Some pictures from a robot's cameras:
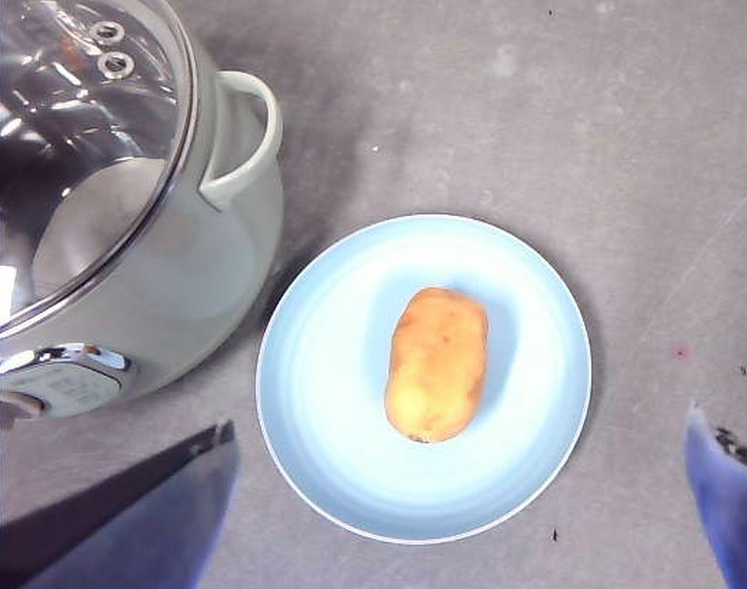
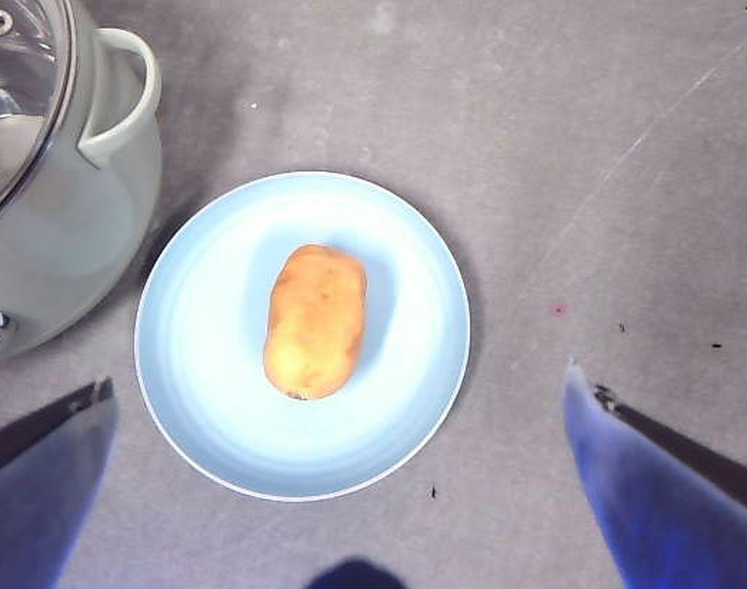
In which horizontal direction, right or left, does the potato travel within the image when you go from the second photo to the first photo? right
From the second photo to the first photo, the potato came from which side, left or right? left
